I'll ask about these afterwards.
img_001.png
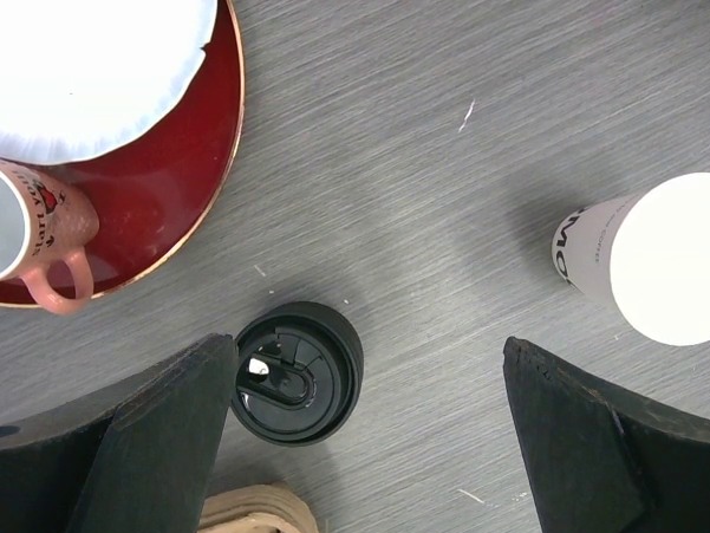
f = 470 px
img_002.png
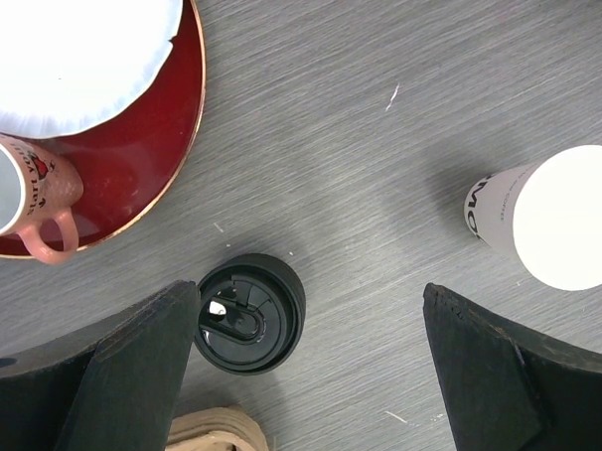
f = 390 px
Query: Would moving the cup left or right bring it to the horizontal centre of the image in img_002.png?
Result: Right.
